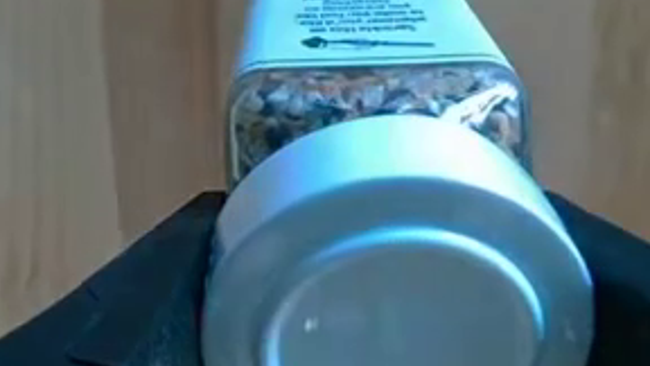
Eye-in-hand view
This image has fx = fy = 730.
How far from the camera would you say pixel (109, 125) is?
Approximately 197 mm
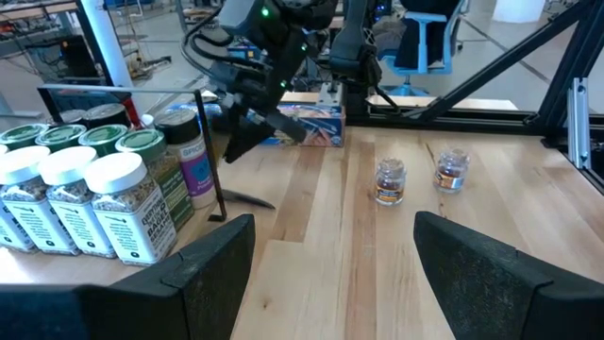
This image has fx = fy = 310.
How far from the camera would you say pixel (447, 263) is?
Approximately 85 mm
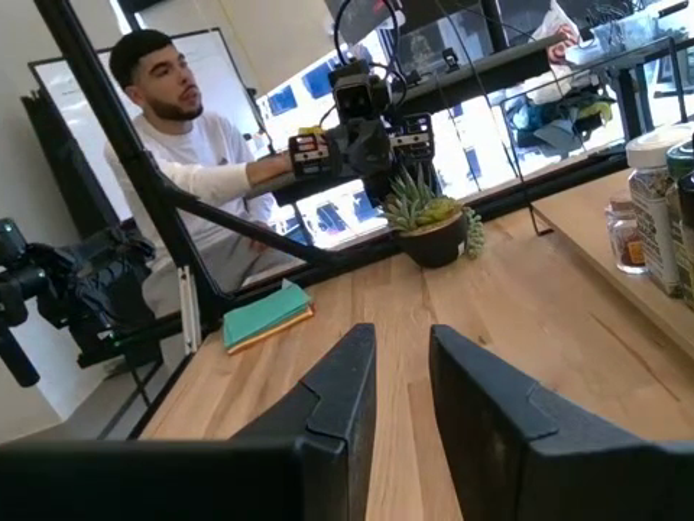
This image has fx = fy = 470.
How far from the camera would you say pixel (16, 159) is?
Approximately 2812 mm
